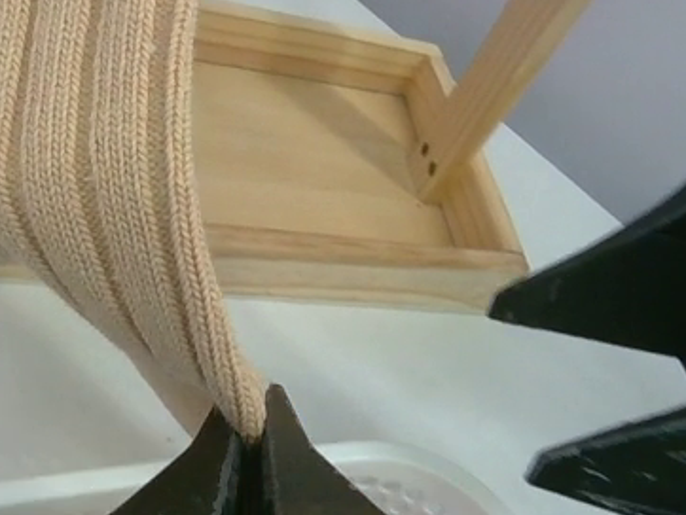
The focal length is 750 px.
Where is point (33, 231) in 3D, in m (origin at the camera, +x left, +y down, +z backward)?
(0.047, -0.004, -0.110)

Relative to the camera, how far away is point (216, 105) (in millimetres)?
562

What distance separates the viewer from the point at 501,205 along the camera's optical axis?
538 mm

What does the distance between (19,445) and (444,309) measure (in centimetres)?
29.4

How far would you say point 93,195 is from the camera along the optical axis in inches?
4.07

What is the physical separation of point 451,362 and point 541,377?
6.9 cm

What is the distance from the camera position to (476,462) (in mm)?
461

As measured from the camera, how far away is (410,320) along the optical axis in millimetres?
512

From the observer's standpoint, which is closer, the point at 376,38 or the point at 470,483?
the point at 470,483

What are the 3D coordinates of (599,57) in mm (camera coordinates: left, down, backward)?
(-223, -175, -695)

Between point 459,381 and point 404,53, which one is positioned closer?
point 459,381

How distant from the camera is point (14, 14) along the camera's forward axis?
0.103 metres

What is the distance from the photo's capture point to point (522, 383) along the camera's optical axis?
51.7 cm

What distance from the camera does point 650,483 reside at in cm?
21.4

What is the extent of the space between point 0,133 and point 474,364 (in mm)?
437

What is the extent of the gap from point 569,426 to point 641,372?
0.097 metres

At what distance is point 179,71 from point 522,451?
1.414 ft

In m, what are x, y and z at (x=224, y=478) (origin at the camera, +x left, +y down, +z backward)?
(0.016, 0.029, -0.095)

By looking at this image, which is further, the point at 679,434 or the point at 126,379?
the point at 126,379

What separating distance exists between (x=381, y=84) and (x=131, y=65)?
56.1cm

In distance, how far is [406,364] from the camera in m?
0.487

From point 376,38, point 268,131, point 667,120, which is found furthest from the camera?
point 667,120

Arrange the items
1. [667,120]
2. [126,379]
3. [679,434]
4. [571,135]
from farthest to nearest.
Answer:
[571,135] → [667,120] → [126,379] → [679,434]
